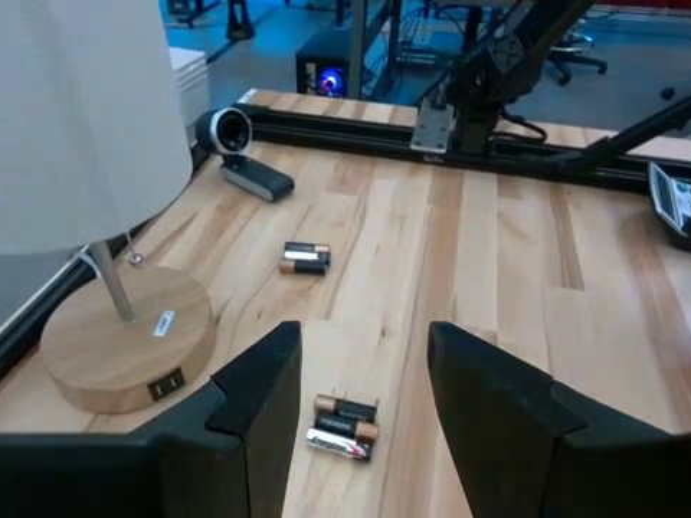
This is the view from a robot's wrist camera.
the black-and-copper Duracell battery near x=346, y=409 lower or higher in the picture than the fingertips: lower
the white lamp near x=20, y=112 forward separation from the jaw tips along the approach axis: 12.0 cm
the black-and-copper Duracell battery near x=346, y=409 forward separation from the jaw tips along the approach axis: 20.1 cm
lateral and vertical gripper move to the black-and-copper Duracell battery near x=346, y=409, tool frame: right: 0.6 cm and down: 17.1 cm
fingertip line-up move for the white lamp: left: 14.6 cm and up: 4.8 cm
